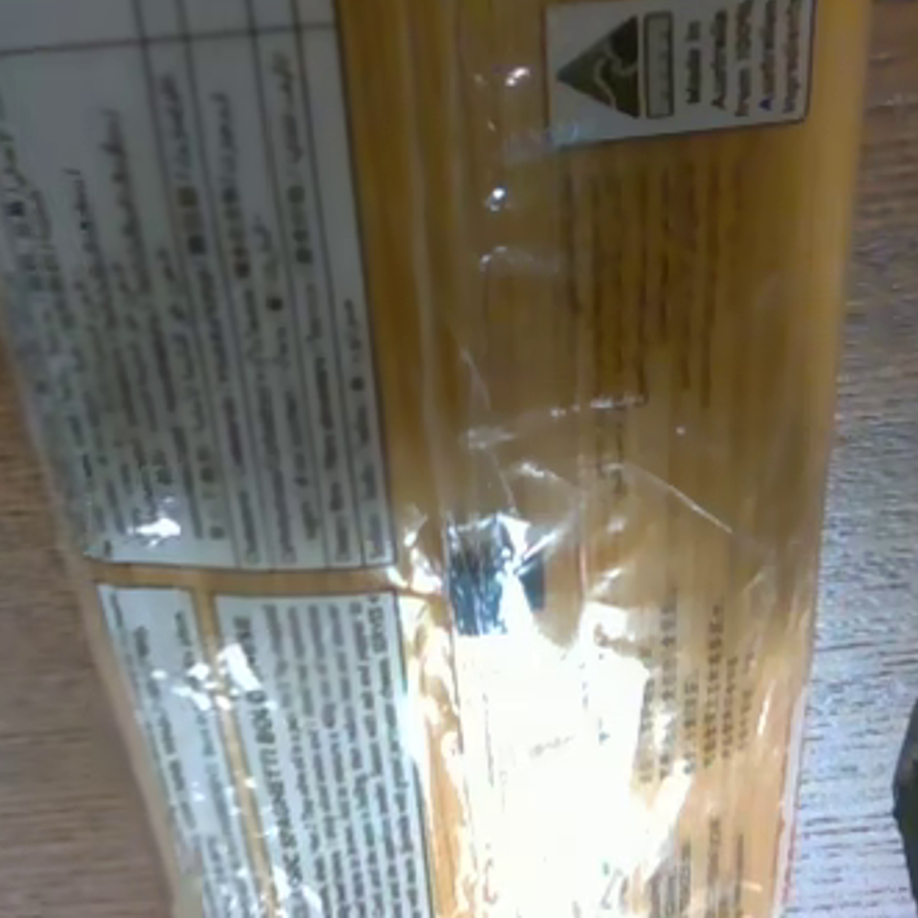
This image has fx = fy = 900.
1. How far apart are the fingertips and the long pasta packet at 447,420 in metres? Tell me briefly.
That's about 0.036 m.
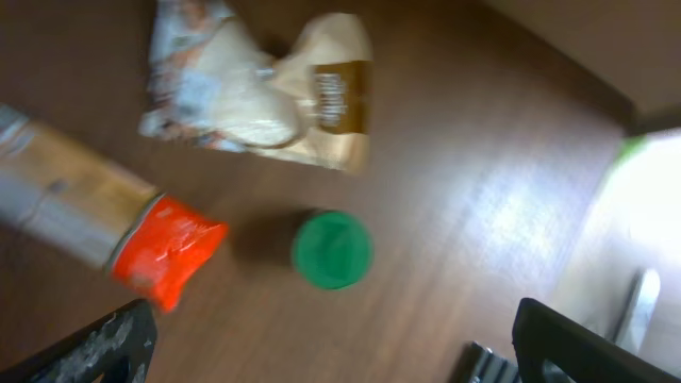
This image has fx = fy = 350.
2. How far apart are the fingertips and the green-lidded jar in metres? Tell me briefly.
That's about 0.194 m.
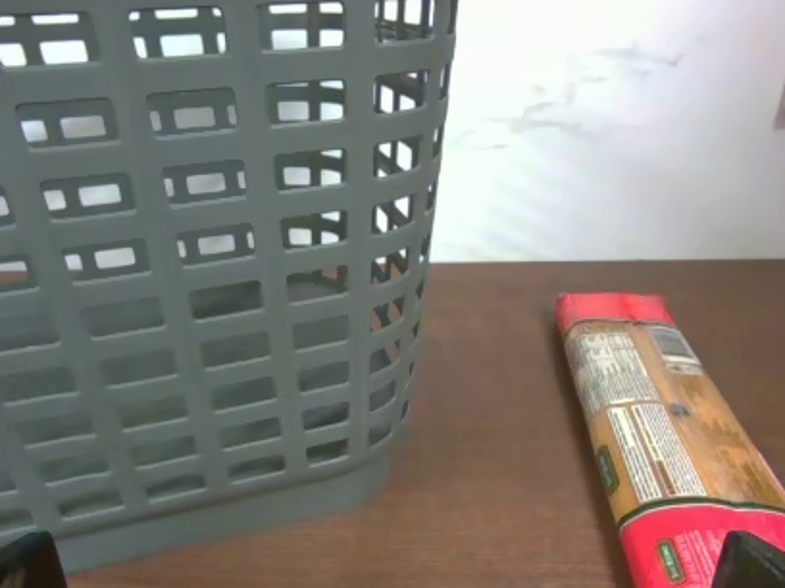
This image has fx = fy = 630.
3. How far apart are the fingertips and the packet at 680,465 in metres? Tell me briefly.
That's about 0.265 m.
